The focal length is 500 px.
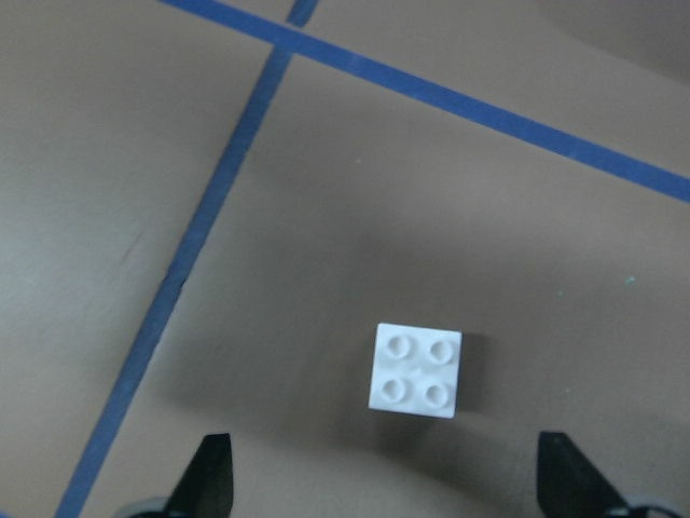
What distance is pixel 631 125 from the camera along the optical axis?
212 millimetres

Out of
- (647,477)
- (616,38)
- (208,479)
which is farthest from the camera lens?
(616,38)

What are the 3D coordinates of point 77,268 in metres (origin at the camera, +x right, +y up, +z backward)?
(-0.119, -0.004, -0.217)

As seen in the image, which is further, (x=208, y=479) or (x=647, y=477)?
(x=647, y=477)

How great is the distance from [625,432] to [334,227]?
144mm

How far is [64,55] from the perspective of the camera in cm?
22.7

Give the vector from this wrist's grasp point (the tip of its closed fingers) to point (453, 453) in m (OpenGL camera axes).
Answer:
(0.030, -0.020, -0.041)

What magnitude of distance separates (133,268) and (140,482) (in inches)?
3.52

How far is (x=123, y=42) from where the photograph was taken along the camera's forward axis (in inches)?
8.90

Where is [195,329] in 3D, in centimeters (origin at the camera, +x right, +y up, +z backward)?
(-6.5, -3.0, -21.1)

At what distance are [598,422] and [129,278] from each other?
20.3 cm

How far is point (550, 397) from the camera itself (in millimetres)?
201

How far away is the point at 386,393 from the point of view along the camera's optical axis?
18.7cm

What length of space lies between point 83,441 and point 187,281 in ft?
0.260

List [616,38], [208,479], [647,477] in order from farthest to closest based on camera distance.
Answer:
[616,38]
[647,477]
[208,479]

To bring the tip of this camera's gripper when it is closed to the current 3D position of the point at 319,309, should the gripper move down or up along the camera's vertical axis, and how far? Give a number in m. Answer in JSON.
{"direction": "up", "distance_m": 0.037}

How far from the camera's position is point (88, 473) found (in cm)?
20.7

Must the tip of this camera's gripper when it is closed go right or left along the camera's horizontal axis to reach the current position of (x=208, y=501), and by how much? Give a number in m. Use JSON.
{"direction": "left", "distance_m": 0.046}

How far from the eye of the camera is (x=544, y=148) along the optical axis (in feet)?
0.697

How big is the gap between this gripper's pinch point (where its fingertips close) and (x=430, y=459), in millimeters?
51

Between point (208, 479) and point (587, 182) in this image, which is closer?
point (208, 479)

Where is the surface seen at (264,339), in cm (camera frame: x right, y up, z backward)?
(-3.6, -3.4, -21.0)

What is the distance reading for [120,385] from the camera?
21.0 centimetres

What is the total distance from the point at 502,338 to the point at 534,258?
36mm

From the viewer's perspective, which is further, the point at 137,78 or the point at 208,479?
the point at 137,78

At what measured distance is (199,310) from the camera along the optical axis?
0.695 ft

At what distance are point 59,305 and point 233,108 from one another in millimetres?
114
